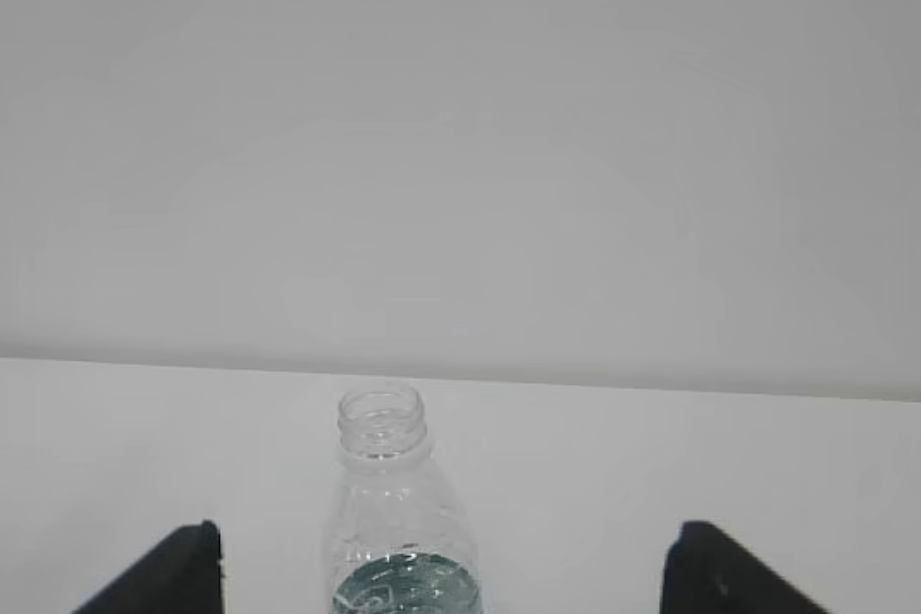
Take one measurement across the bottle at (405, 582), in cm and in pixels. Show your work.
True size: about 5.5 cm
Opposite edges: (330, 590), (477, 576)
Size in the image = sqrt((477 - 330)^2 + (590 - 576)^2) = 148 px
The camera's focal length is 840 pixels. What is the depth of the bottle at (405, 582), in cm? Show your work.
Depth = focal length * true size / size in the image = 840 * 5.5 / 148 = 31.2 cm
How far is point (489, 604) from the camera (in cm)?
43.5
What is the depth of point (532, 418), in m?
0.575
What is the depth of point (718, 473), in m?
0.513
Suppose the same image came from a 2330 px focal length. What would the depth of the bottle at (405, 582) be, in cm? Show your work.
Depth = focal length * true size / size in the image = 2330 * 5.5 / 148 = 86.6 cm
